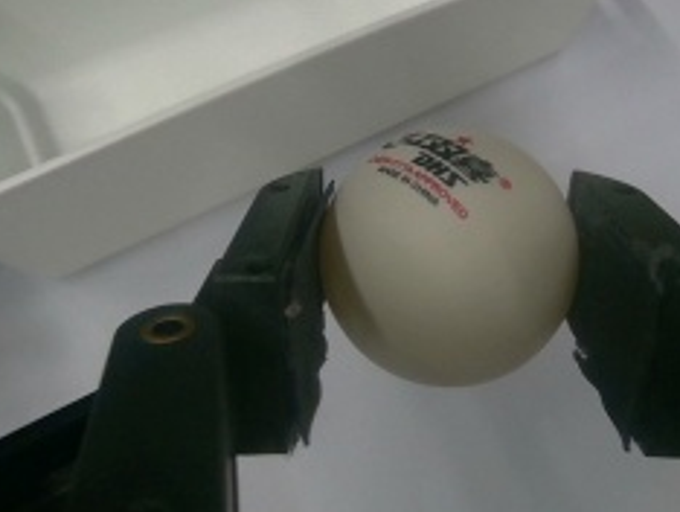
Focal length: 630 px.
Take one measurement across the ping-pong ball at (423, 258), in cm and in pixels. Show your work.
Physical span ~ 3.7 cm
Edges: (324, 258), (576, 258)
Span in pixels = 576 - 324 = 252 px
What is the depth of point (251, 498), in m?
0.229
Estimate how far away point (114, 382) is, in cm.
6.2
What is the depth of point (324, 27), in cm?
30.2
